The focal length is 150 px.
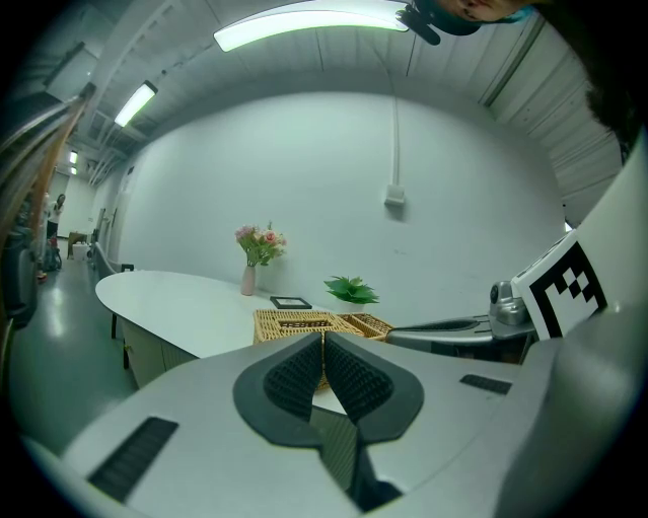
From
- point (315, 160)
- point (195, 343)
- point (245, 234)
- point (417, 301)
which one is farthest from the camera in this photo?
point (315, 160)

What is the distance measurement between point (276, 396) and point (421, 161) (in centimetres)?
107.3

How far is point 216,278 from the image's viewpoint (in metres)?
0.81

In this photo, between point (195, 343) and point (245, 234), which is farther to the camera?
point (245, 234)

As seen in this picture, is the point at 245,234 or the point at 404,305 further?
the point at 404,305

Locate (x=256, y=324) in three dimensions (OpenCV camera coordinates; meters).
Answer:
(-0.112, 0.109, 0.229)

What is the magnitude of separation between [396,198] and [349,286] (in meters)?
0.49

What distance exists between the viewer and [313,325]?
286 mm

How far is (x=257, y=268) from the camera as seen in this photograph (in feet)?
2.56

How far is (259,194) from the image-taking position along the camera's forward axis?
2.653ft

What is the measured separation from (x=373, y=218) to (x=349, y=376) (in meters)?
0.74

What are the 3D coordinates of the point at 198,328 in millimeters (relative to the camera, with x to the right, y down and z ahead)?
(-303, 169, 289)

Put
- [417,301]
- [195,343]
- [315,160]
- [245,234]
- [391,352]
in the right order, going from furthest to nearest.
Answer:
[315,160]
[417,301]
[245,234]
[195,343]
[391,352]

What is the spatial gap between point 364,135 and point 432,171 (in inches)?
17.76

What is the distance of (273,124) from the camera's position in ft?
2.76

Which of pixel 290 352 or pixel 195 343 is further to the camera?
pixel 195 343

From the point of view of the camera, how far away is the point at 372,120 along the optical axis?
75.5 centimetres

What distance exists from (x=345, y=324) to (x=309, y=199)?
0.66m

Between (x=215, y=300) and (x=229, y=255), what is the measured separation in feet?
1.31

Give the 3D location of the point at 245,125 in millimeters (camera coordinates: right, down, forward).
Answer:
(-601, -1033, 878)

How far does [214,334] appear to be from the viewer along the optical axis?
0.30m

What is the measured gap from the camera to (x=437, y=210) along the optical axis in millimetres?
684

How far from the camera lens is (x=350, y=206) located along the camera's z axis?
73.8 centimetres
